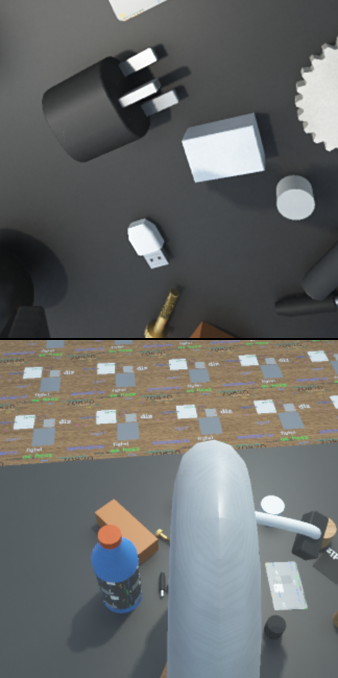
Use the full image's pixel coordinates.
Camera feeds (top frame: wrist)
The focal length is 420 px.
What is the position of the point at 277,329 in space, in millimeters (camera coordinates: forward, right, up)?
(259, 65, -96)

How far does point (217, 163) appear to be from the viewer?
19.7 cm

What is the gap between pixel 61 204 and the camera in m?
0.252

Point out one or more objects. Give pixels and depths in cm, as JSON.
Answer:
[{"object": "plug", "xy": [312, 305], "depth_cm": 23.3}, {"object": "charger", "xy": [103, 107], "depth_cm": 17.8}, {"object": "bolt", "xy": [159, 327], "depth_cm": 26.6}, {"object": "USB stick", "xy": [148, 242], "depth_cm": 23.8}, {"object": "block", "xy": [225, 148], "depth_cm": 19.3}, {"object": "cap", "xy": [295, 197], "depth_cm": 20.1}]

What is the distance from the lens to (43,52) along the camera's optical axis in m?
0.209

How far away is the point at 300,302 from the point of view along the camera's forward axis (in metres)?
0.236

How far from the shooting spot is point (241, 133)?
18.8cm

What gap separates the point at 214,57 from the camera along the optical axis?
193 millimetres

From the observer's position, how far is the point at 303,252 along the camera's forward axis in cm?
23.1

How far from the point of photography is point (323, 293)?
22.3cm
